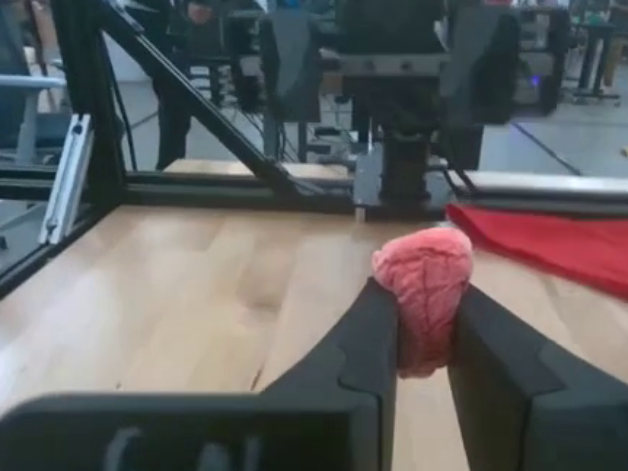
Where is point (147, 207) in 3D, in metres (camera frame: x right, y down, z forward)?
(-0.199, -0.034, 0.599)

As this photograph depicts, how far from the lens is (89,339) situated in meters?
0.374

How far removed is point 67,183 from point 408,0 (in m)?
0.426

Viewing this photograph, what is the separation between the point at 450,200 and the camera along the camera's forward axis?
55.9cm

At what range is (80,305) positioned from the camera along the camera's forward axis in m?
0.414

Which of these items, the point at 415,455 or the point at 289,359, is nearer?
the point at 415,455

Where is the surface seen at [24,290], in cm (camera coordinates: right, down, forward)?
(-24.7, 4.8, 43.7)

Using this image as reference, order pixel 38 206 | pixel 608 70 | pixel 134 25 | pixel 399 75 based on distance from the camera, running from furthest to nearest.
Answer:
pixel 608 70, pixel 38 206, pixel 134 25, pixel 399 75

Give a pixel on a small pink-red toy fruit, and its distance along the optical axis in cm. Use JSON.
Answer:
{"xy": [423, 295], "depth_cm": 9.3}

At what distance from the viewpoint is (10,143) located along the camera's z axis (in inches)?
82.29

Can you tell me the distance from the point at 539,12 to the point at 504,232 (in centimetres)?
31.5

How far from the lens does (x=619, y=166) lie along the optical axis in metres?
3.161

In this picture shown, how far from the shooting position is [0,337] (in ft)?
1.237

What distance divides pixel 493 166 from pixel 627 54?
262.6cm

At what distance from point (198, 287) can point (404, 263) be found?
0.363 meters

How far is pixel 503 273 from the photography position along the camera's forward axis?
1.473ft

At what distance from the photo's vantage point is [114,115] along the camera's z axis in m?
0.570

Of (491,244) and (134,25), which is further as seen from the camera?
(134,25)
